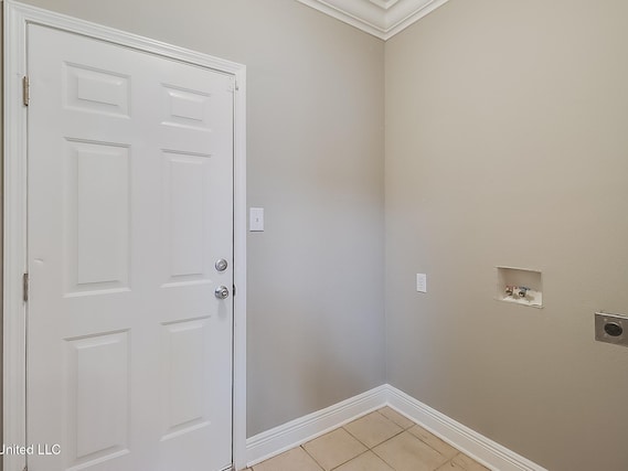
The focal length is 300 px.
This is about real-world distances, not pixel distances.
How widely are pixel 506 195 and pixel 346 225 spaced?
937 millimetres

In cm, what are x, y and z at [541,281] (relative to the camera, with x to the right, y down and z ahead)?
(112, 23, 147)

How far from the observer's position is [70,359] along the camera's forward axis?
1.27 m

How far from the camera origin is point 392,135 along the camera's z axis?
2.20 metres

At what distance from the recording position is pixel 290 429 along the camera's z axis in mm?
1808

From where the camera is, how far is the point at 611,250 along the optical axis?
1252 mm

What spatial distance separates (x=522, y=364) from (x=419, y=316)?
2.02 feet

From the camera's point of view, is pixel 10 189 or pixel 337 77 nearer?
pixel 10 189

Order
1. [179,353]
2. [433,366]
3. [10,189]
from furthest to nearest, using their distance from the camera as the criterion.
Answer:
[433,366]
[179,353]
[10,189]

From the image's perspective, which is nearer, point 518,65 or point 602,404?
point 602,404

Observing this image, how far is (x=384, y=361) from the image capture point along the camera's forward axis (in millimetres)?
2268

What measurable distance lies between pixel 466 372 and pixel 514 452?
41 centimetres

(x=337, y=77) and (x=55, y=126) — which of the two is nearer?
(x=55, y=126)

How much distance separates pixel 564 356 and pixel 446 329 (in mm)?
589

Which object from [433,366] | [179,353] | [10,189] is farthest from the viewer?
[433,366]

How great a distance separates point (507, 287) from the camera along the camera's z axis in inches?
64.6

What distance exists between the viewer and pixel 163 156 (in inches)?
56.8

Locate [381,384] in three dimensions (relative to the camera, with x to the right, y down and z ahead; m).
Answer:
(0.50, 1.11, 2.24)

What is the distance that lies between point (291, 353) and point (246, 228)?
805 mm

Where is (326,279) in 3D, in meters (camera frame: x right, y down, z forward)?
(0.08, 0.29, 1.97)

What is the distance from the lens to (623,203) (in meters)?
1.22

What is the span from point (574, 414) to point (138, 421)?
199 cm

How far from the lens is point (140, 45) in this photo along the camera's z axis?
4.51 feet
